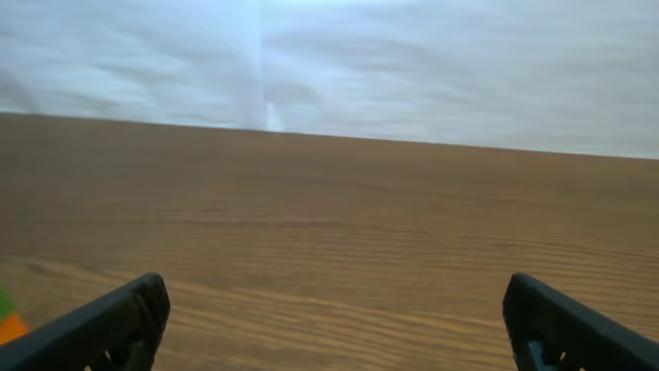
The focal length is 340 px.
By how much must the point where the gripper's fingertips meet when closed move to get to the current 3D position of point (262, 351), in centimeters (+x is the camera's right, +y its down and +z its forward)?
(-5.5, 10.3, 17.7)

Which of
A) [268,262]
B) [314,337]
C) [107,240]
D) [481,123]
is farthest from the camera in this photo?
[481,123]

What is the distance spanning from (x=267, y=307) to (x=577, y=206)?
42.5 centimetres

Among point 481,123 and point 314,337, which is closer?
point 314,337

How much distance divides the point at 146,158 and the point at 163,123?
156mm

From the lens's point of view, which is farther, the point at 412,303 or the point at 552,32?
the point at 552,32

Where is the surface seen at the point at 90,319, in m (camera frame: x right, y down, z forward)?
(-0.052, 0.028, 0.073)

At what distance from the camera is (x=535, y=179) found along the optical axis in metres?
0.507

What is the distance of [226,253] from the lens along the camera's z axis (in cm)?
37.4

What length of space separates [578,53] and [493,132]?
0.158m

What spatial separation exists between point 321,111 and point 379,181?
7.65 inches

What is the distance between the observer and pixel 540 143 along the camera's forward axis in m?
0.579

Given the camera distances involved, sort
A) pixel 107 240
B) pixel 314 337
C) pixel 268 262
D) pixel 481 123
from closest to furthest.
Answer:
pixel 314 337 < pixel 268 262 < pixel 107 240 < pixel 481 123

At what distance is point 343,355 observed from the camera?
27.5 cm

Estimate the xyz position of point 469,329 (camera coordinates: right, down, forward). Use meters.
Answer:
(0.124, 0.123, 0.295)

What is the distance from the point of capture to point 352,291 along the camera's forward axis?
331 mm

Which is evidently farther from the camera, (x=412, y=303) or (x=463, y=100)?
(x=463, y=100)

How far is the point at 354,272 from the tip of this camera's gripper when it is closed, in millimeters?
259

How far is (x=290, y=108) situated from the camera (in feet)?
2.046

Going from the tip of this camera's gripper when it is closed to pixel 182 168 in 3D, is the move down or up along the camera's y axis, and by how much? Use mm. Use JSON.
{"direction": "up", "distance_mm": 63}

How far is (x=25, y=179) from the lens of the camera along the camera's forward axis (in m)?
0.501

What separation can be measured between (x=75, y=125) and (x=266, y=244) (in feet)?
1.856

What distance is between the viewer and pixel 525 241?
0.392 m

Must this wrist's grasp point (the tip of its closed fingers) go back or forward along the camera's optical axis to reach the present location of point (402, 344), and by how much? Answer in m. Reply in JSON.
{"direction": "forward", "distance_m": 0.183}

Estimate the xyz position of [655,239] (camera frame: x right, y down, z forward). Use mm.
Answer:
(388, 60, 397)

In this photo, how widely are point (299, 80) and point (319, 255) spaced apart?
0.345 metres

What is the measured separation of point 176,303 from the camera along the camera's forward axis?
0.316 metres
